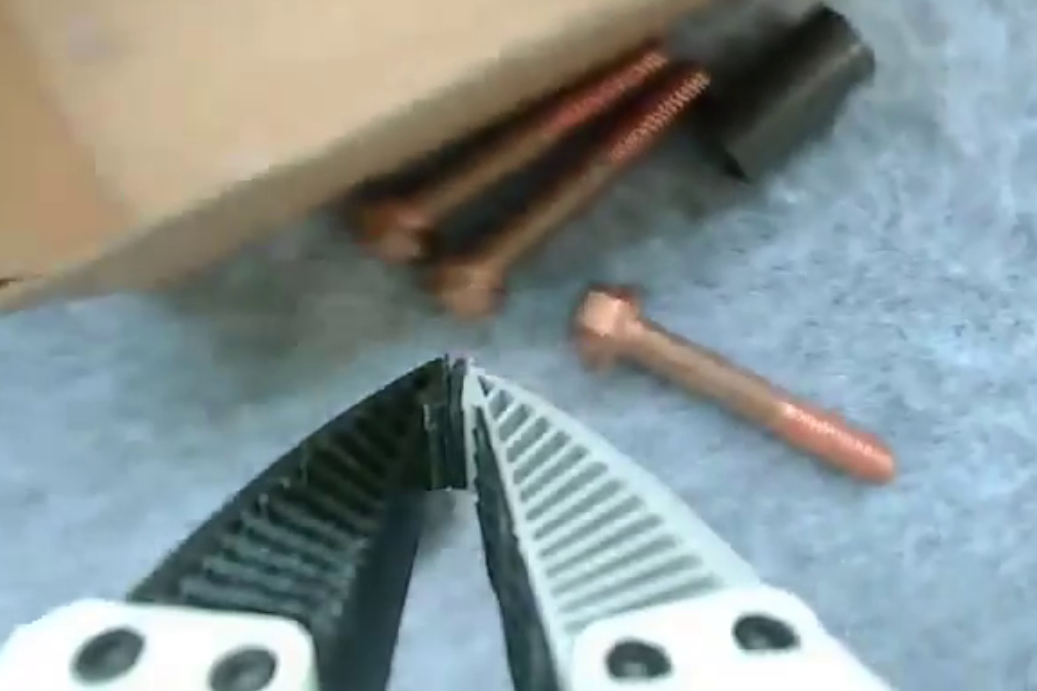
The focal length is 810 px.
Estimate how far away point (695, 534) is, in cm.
9.1
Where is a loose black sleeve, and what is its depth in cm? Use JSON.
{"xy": [787, 92], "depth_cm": 15.6}
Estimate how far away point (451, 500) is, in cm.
18.5
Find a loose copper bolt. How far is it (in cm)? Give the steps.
Position in the image: (731, 385)
Opposite edges: (578, 312), (882, 444)
Apparent span = √((882 - 578)² + (444 - 312)²) = 331 px
True span ≈ 7.0 cm
Distance = focal length · true span / apparent span = 810 · 7.0 / 331 = 17.1 cm
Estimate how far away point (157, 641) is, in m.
0.07
